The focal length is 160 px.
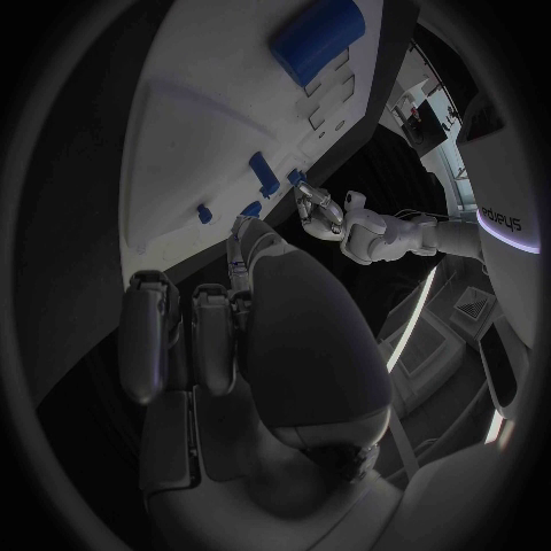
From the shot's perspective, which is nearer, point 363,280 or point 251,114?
point 251,114

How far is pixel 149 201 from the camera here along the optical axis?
0.270 feet

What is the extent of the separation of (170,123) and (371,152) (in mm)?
1613

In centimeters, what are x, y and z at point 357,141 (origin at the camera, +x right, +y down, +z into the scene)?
(29.3, -36.6, 40.5)

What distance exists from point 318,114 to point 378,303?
4.480ft

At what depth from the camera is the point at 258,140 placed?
0.124 meters

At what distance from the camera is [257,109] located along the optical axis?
102mm

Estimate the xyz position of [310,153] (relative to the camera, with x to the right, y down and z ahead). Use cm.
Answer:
(7.5, -19.0, 25.9)

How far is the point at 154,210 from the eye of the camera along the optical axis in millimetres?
92

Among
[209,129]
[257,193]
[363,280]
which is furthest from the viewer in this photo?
[363,280]

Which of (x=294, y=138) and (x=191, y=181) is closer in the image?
(x=191, y=181)

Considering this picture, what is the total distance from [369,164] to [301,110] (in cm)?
143.7

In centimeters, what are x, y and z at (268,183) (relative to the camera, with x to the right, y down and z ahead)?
(-0.3, -7.3, 14.2)

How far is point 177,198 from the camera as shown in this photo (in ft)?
0.343

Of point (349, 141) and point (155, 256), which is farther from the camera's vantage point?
point (349, 141)

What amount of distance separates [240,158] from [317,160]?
27.5cm

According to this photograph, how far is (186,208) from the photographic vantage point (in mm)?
124

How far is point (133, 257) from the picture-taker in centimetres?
12.4

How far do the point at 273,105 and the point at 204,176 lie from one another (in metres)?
0.082

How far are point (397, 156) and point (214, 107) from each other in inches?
72.98

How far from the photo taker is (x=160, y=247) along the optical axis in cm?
15.3

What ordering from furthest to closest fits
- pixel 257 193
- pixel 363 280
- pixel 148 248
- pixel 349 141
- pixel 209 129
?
pixel 363 280 > pixel 349 141 > pixel 257 193 > pixel 148 248 > pixel 209 129

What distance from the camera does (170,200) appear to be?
100mm
